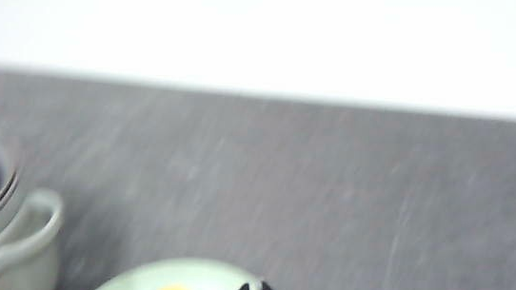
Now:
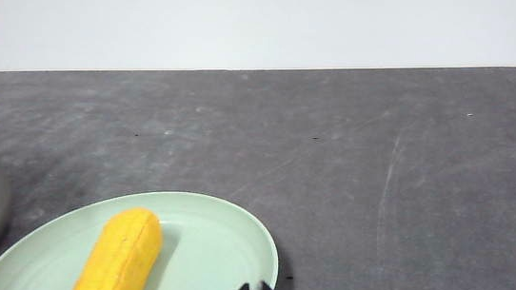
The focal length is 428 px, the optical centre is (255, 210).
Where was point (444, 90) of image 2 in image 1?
[451, 145]
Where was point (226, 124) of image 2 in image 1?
[246, 166]
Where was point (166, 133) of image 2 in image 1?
[191, 172]
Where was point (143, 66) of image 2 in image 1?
[164, 77]
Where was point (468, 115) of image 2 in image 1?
[470, 180]
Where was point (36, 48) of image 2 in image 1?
[59, 50]
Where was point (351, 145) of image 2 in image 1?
[361, 207]
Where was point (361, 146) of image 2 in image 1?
[370, 210]
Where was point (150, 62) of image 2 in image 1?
[172, 75]
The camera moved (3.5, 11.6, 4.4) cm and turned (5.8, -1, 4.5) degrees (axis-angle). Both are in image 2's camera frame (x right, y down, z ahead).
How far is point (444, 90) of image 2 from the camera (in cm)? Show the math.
Same point in image 1: (451, 145)
Lens distortion: small
Without the rotation = (451, 145) rotated by (-5.8, 1, -4.5) degrees = (454, 173)
Shift in y = 173 - 90 = 83 px
Pixels from centre = 173 - 210 = -37 px
Depth = (focal length * move down - pixels from centre * move ahead) / shift = (428 * 11.6 - (-37) * 4.4) / 83 = (4964.8 - (-162.8)) / 83 = 5127.6 / 83 = 61.8 cm
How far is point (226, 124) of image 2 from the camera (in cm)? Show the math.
Same point in image 1: (246, 166)
Lens distortion: small
Without the rotation = (246, 166) rotated by (-5.8, 1, -4.5) degrees = (252, 210)
Shift in y = 210 - 124 = 86 px
Pixels from centre = 210 - 210 = 0 px
Depth = (focal length * move down - pixels from centre * move ahead) / shift = (428 * 11.6 - 0 * 4.4) / 86 = (4964.8 - 0) / 86 = 4964.8 / 86 = 57.7 cm
